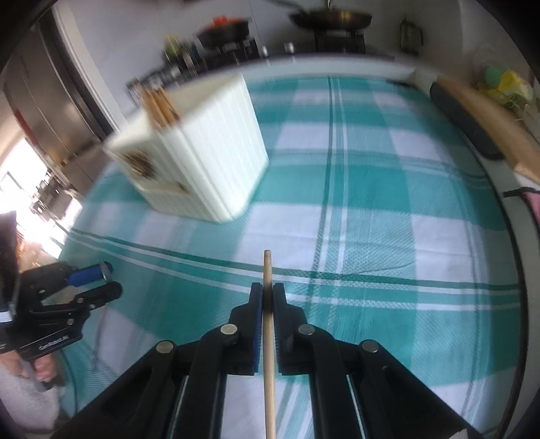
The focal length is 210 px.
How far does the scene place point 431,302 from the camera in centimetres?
13.3

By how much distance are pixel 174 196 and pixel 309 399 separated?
0.779ft

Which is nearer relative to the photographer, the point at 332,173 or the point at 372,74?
the point at 332,173

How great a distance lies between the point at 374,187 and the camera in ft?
0.69

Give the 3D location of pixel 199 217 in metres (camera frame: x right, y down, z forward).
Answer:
(-0.080, -0.019, 0.238)

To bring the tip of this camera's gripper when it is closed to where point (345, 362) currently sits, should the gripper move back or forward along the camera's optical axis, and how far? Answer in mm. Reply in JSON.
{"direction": "back", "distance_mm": 66}

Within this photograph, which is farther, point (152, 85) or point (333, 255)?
point (152, 85)

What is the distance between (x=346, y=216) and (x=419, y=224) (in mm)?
82

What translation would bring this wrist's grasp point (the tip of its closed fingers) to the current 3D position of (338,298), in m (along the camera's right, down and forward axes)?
(0.059, 0.018, 0.032)

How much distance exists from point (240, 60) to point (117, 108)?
518mm

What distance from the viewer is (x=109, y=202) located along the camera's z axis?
33.7 cm

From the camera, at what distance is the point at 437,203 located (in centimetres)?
17.9

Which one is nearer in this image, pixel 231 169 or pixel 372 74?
pixel 231 169

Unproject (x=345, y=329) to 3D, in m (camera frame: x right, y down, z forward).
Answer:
(0.064, 0.078, 0.146)

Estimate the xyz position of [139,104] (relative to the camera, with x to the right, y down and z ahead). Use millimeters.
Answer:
(-525, -532, 618)

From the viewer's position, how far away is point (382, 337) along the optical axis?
0.13 m

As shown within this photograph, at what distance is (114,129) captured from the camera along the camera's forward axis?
0.60 metres

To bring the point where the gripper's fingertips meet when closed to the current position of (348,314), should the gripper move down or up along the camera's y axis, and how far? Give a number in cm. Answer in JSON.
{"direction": "down", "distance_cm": 3.0}

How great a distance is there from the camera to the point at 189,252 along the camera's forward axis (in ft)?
0.73

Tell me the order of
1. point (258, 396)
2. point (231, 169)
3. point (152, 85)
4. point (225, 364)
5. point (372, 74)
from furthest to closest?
point (152, 85), point (372, 74), point (231, 169), point (258, 396), point (225, 364)

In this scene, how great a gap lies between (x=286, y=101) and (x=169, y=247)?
36.3 centimetres

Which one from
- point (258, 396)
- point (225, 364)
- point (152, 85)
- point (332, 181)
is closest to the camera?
point (225, 364)

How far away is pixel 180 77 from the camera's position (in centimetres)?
68.3

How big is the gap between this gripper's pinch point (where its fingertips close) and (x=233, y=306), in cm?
6.6

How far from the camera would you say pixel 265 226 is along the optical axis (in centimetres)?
21.7

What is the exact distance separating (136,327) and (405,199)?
0.34 metres

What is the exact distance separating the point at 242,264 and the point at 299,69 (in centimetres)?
53.9
